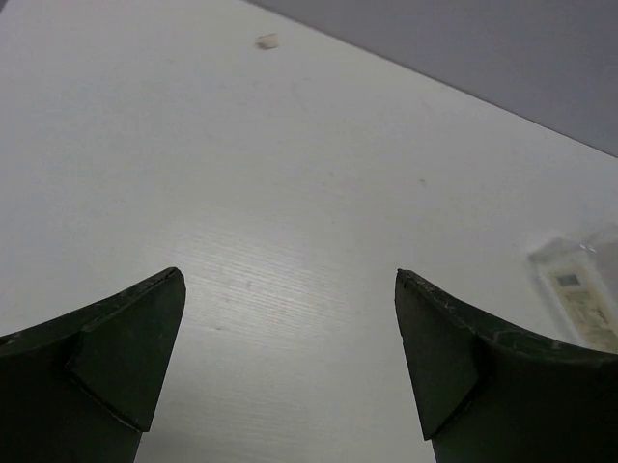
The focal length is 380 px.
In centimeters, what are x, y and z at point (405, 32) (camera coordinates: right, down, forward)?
(13.2, -26.0, 48.1)

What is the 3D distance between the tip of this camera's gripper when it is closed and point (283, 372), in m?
0.256

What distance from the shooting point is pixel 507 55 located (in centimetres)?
48.6

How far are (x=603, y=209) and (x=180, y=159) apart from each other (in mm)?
623

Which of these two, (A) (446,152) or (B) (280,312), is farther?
(A) (446,152)

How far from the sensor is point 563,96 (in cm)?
53.2

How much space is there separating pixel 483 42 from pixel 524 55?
0.192ft

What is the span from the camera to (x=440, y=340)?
10.1 cm

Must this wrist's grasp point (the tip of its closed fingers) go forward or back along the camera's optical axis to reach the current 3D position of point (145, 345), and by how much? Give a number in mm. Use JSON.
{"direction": "back", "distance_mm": 37}

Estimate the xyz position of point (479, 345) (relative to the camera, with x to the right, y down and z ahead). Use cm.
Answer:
(3.7, 2.3, 7.9)

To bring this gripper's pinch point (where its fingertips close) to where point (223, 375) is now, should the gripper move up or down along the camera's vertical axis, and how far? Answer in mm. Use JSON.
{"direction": "down", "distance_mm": 117}

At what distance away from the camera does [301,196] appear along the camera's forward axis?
437mm

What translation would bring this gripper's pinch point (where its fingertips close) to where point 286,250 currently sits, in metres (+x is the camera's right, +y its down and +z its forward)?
(-0.011, 0.000, 0.264)

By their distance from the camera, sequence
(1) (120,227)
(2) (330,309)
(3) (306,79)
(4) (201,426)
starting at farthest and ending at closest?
1. (3) (306,79)
2. (2) (330,309)
3. (1) (120,227)
4. (4) (201,426)

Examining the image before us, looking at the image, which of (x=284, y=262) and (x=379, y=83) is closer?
(x=284, y=262)

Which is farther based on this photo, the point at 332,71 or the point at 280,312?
the point at 332,71

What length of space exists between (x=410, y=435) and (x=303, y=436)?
0.384 feet

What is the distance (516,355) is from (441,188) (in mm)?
464

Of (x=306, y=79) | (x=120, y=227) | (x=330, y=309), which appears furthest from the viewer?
(x=306, y=79)

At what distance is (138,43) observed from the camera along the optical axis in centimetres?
43.3

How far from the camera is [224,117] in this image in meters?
0.438

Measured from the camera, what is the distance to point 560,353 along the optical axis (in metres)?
0.067

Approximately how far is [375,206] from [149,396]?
0.381m

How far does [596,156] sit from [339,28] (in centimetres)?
46.8

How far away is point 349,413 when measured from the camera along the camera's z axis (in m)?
0.382

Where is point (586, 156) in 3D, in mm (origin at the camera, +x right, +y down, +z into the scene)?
(458, -126, 603)

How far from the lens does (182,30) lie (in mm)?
455
